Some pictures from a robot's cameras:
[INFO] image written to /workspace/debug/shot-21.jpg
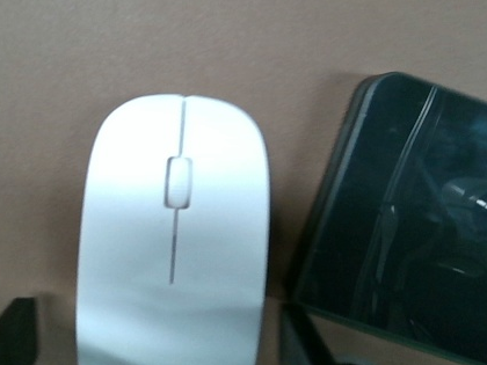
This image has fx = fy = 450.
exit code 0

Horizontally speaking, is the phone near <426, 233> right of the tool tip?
yep
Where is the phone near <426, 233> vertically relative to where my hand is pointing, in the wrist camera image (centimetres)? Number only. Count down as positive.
-3.5
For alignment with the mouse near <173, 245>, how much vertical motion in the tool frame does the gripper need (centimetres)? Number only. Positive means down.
-3.4
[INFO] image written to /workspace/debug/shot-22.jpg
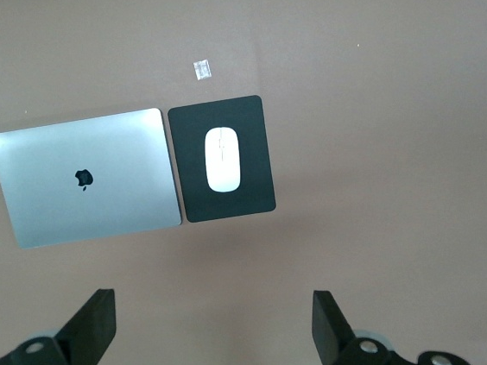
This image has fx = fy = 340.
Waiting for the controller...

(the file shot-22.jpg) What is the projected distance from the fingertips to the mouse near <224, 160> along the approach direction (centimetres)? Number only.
41.7
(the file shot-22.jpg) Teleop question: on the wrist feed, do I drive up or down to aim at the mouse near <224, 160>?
up
